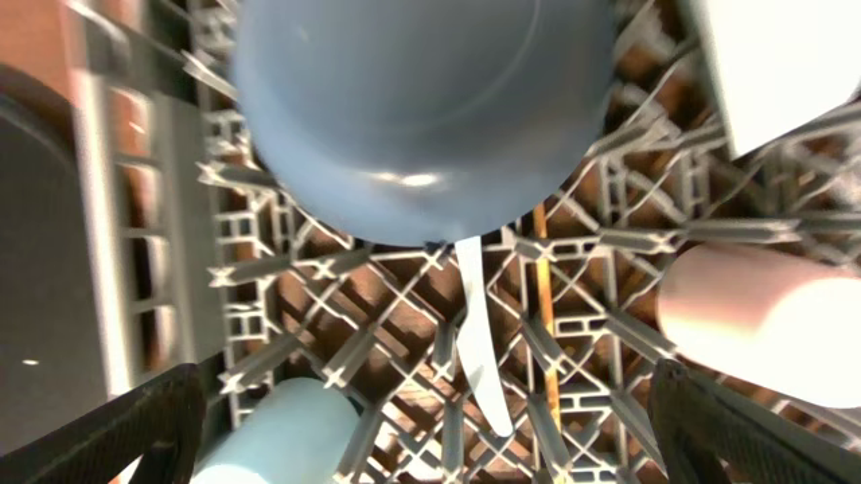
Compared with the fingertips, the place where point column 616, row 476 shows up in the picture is lower.
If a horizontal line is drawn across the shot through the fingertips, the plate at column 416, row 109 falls above it.
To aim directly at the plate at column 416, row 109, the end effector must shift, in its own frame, up.
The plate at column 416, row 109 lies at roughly 18.5 cm from the camera.
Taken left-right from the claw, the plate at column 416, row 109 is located 0.5 cm left.
